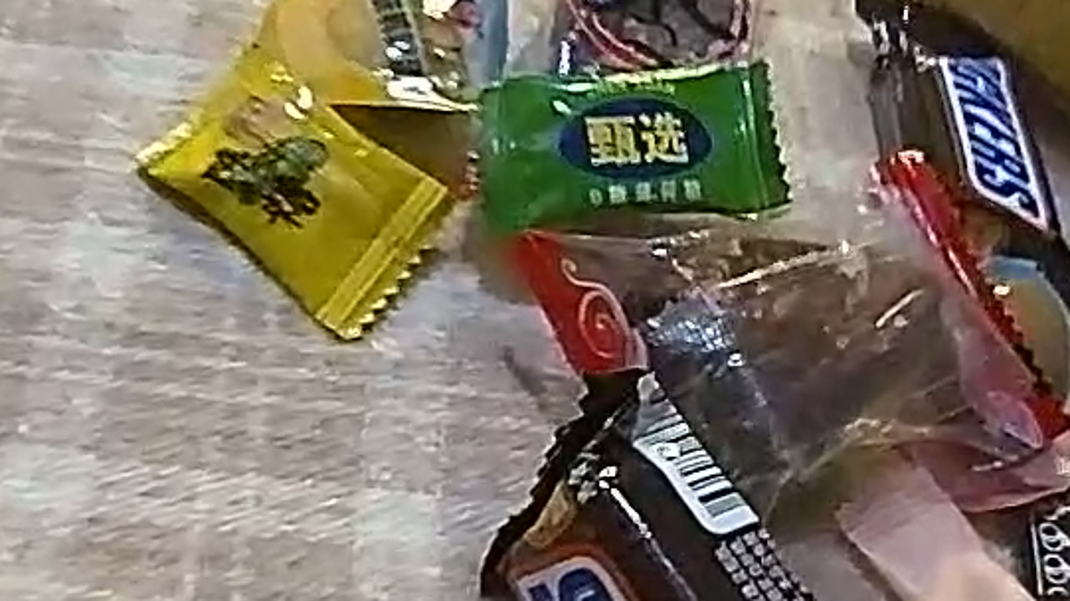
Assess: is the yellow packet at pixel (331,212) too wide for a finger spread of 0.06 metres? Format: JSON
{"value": false}
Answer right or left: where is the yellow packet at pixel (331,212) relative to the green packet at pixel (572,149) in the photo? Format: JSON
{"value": "left"}
